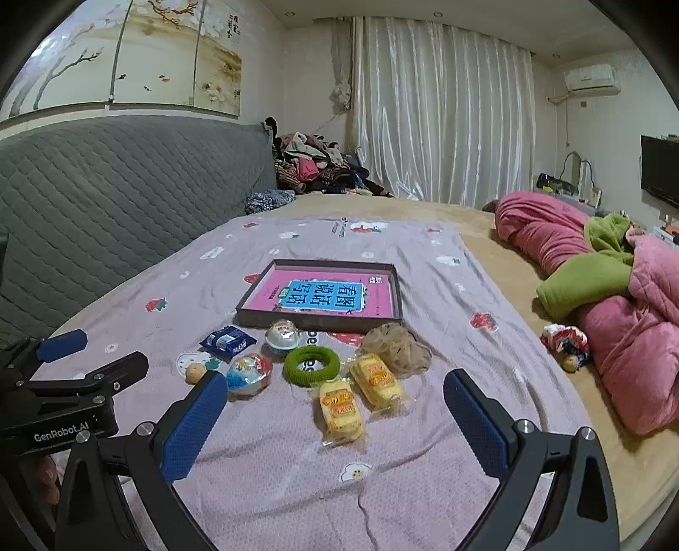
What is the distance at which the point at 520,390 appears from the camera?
0.287 meters

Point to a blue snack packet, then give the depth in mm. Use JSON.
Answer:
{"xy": [228, 341], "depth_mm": 380}

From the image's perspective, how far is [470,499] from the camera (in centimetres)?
17.7

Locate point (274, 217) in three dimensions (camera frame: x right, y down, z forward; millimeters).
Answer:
(-280, -352, 1108)

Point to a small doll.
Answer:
(567, 343)

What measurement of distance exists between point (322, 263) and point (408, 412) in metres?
0.437

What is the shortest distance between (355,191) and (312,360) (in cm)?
188.9

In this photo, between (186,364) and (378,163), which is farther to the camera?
(378,163)

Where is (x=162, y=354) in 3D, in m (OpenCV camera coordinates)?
(-0.299, 0.100, 0.366)

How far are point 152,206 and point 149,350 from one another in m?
0.644

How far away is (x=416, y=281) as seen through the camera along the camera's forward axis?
1.953ft

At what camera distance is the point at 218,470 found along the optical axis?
0.211 m

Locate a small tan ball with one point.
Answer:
(195, 373)

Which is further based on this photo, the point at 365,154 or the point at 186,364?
the point at 365,154

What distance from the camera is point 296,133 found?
1.936m

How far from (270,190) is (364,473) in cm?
170.8

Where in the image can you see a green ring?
(312,365)

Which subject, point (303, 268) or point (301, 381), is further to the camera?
point (303, 268)

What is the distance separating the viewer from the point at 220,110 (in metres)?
1.291

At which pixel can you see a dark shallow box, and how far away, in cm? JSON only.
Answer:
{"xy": [251, 316], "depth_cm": 46.1}

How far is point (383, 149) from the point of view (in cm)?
233.3

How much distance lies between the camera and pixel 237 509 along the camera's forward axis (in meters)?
0.175

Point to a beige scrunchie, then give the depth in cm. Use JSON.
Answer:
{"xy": [397, 348], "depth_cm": 34.6}
